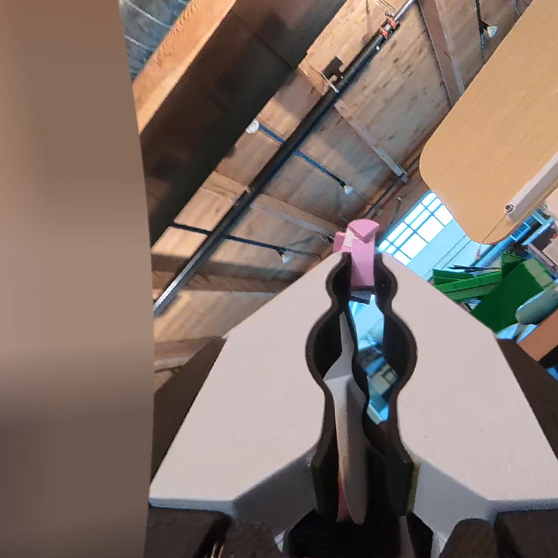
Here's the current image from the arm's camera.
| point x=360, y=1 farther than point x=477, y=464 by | 353 cm. |
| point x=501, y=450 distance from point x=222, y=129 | 262 cm. |
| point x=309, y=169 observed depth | 500 cm. |
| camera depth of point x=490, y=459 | 6 cm. |
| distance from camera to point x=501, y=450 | 6 cm. |
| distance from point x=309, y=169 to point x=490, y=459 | 511 cm. |
